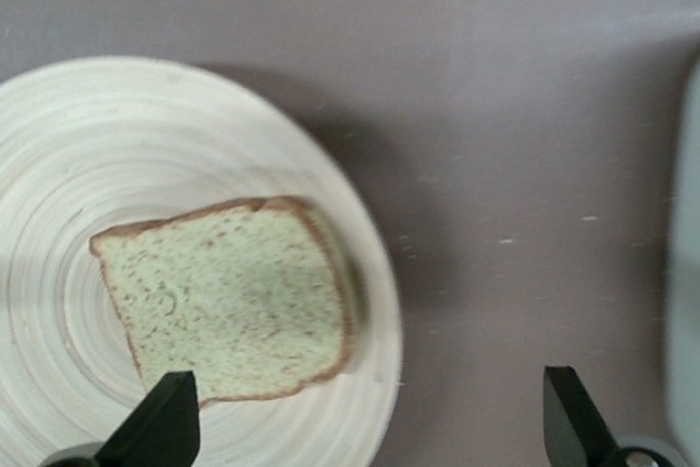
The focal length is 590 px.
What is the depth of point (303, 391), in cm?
32.6
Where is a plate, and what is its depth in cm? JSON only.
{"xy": [81, 147], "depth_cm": 32.7}
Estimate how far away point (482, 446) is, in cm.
34.2
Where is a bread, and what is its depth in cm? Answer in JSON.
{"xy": [232, 291], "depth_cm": 31.7}
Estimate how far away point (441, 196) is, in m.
0.327
